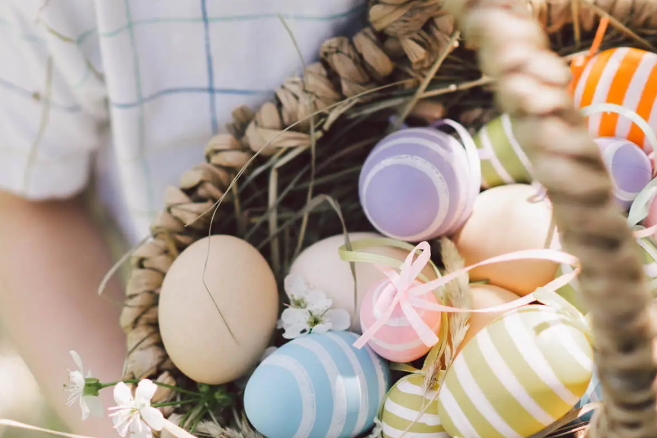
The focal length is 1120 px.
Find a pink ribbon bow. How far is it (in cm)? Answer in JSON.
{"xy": [415, 289], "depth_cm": 41.7}
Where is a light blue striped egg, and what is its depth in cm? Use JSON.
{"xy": [316, 390], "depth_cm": 41.6}
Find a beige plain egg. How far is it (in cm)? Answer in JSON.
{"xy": [218, 309], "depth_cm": 42.9}
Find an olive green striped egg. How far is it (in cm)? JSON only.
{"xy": [517, 376], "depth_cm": 39.6}
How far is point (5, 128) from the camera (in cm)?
46.7
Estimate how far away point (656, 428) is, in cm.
32.1
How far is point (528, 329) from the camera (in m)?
0.404
